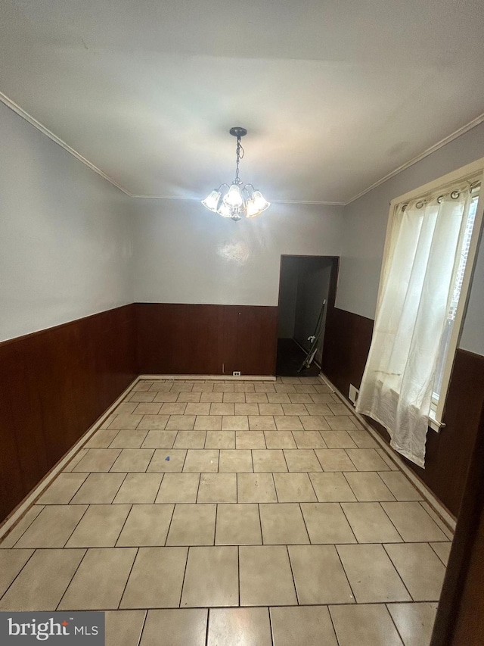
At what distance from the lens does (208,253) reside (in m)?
3.63

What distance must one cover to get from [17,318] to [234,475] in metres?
1.88

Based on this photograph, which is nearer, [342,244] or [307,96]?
[307,96]

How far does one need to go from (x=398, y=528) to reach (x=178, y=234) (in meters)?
3.66

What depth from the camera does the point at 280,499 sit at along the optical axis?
1873 mm

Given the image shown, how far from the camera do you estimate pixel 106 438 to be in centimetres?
249

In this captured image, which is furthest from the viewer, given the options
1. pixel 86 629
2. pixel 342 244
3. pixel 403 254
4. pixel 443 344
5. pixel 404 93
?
pixel 342 244

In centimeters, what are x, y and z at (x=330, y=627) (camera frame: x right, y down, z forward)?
(40, 138, 120)

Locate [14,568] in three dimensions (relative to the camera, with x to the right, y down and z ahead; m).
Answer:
(-1.19, 1.28, 1.39)

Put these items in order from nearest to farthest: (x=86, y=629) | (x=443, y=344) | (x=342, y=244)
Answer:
(x=86, y=629)
(x=443, y=344)
(x=342, y=244)

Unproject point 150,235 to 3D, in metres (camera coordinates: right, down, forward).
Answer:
(-1.23, -1.18, 3.58)

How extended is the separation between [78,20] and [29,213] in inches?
44.2

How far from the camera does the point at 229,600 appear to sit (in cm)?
129

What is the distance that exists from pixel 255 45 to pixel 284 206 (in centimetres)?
252

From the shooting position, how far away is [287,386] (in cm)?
377

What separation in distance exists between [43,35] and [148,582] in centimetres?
256

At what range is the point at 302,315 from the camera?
19.1 ft

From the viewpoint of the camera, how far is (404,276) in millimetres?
2207

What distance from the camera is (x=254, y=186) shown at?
2.99 m

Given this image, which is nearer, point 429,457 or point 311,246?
point 429,457

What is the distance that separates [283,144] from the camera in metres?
1.99

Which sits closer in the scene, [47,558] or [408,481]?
[47,558]

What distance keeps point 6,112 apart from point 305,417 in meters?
3.40
